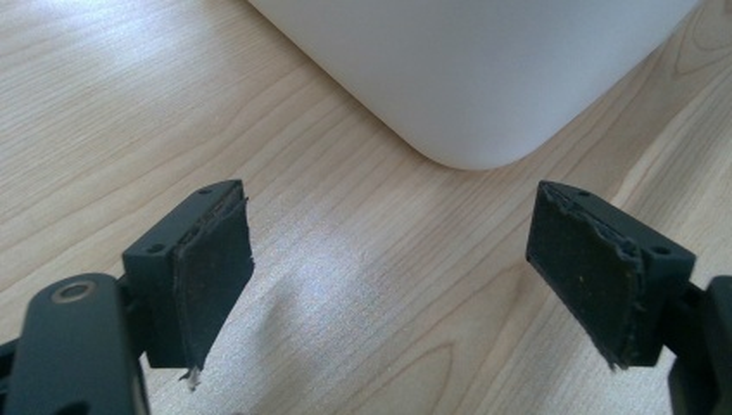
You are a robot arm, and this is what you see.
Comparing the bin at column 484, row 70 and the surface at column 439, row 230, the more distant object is the surface at column 439, row 230.
